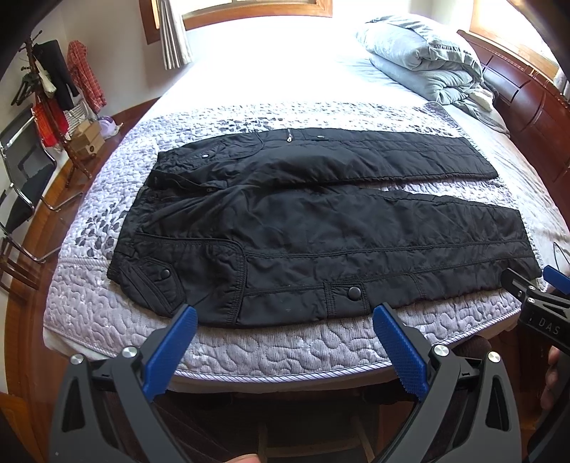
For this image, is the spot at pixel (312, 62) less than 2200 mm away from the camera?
yes
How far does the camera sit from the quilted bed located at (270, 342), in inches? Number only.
8.4
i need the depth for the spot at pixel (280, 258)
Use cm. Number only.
26.6
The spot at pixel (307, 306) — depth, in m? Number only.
0.230
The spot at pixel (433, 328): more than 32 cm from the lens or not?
no
